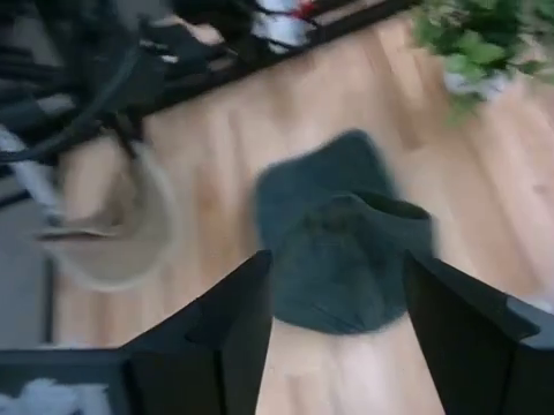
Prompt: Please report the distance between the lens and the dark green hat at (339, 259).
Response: 41.0cm or so.

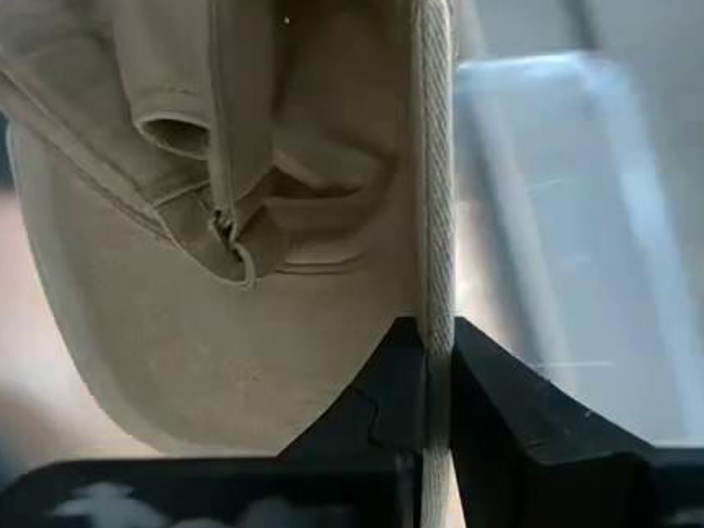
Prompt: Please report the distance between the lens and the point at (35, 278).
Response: 33.0cm or so.

